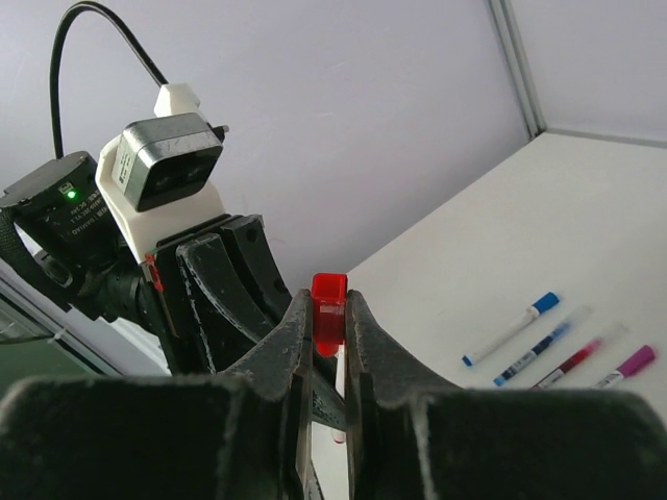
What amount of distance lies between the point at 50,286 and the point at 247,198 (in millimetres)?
520

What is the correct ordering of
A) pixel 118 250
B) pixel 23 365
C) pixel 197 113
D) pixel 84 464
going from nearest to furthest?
pixel 84 464 < pixel 197 113 < pixel 118 250 < pixel 23 365

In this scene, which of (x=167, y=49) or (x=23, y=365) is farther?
(x=23, y=365)

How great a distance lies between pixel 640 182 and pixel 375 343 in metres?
0.69

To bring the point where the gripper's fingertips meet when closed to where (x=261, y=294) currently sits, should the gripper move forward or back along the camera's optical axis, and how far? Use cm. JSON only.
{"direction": "forward", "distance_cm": 7.1}

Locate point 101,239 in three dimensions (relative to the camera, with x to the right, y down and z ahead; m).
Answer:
(-0.143, -0.007, 0.246)

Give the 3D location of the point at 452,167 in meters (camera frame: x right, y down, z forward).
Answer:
(0.253, -0.180, 0.888)

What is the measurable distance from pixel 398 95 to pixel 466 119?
0.553 feet

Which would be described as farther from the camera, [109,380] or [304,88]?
[304,88]

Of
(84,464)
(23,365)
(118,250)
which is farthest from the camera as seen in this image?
(23,365)

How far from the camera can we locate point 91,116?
64.8cm

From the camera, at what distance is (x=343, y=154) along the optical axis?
802mm

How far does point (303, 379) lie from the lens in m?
0.08

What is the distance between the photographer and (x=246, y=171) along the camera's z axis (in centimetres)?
75.6

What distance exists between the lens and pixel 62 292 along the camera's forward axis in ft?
0.90

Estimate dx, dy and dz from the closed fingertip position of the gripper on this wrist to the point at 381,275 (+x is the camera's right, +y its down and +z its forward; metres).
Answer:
(0.085, 0.031, 0.603)

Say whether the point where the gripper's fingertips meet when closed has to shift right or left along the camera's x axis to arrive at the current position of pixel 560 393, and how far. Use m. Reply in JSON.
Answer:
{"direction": "right", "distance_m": 0.021}

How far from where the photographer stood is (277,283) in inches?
9.05

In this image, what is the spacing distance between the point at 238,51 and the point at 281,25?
0.285ft

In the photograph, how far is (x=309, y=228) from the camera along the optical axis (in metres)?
0.84

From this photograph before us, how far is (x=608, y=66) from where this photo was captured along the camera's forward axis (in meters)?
0.67

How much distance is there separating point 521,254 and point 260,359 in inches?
23.81

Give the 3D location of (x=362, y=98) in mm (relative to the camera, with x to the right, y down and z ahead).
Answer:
(48, -288, 773)

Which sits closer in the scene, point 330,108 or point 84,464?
point 84,464

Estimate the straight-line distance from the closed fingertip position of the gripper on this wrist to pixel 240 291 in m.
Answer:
0.08

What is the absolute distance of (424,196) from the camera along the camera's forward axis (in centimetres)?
89.4

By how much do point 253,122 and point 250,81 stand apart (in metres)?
0.07
